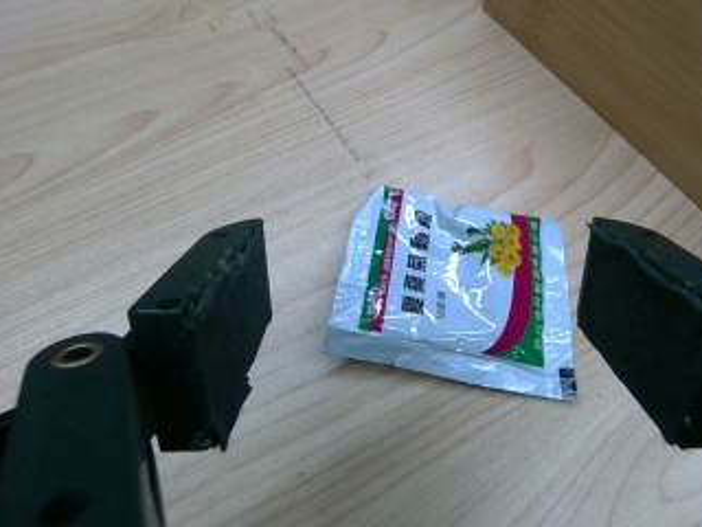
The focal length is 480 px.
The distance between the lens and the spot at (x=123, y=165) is 19.8 cm.
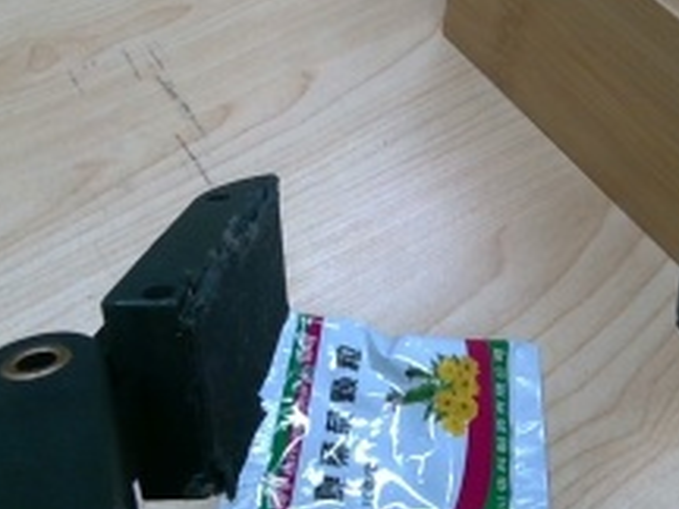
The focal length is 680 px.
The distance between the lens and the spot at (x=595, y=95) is 21.0 cm.
